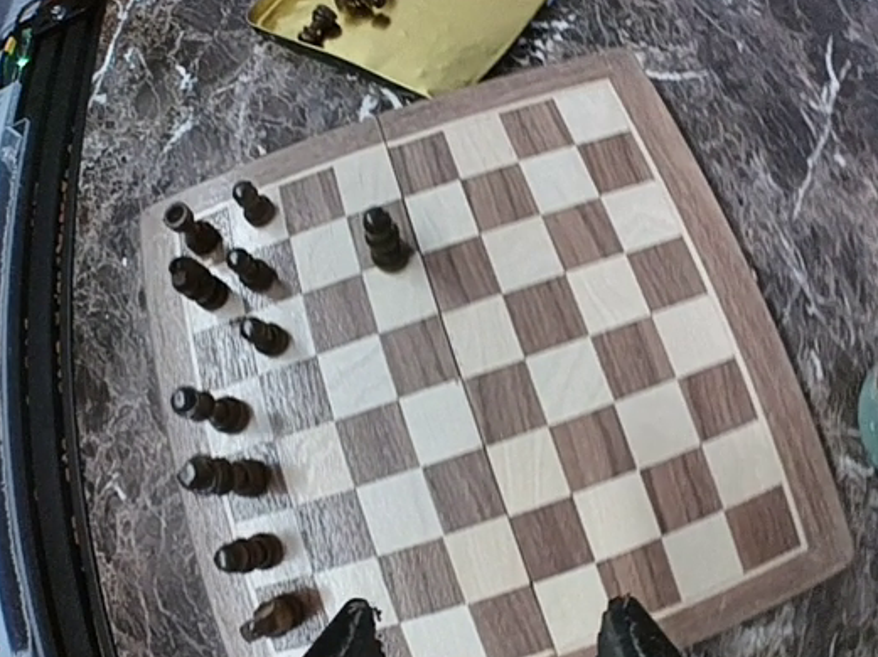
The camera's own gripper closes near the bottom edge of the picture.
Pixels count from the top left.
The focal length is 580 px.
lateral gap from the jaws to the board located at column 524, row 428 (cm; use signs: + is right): 1.4
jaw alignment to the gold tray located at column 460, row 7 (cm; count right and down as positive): (-1.9, -13.4)
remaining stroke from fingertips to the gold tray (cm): 32.7
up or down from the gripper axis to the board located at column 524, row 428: down
